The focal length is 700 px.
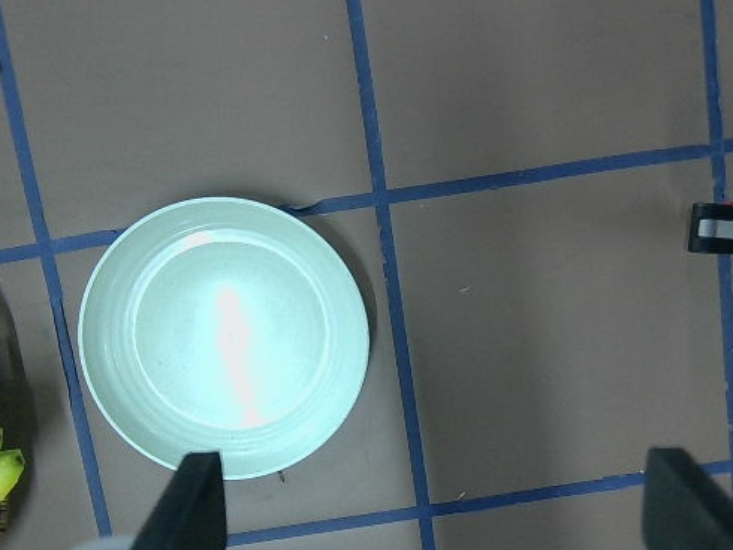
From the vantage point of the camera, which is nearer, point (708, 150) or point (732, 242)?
point (732, 242)

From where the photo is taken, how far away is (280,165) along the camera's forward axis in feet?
1.614

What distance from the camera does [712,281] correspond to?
50.1cm

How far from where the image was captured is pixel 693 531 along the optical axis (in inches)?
4.66

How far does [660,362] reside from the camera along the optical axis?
50.8 cm

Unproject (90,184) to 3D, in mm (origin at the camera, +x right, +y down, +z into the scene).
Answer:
(-192, -63, 493)

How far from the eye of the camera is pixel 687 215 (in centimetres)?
49.5

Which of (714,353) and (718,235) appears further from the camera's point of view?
(714,353)

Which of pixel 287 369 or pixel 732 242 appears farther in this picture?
pixel 287 369

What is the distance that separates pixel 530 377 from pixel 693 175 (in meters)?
0.184

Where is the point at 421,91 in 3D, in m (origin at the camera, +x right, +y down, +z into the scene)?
(0.038, -0.126, 0.486)

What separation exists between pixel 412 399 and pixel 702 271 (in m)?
0.230

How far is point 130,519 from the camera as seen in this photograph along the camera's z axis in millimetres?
523

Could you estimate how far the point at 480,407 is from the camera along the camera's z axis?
0.513 meters

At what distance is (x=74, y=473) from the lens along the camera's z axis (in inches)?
20.42

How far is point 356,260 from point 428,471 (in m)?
0.167

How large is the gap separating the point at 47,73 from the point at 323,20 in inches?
7.54

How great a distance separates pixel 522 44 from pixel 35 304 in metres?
0.388

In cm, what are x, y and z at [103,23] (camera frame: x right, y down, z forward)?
(-17.7, -17.0, 48.0)

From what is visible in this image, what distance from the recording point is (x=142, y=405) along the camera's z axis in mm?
502

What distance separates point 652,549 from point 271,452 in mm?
394
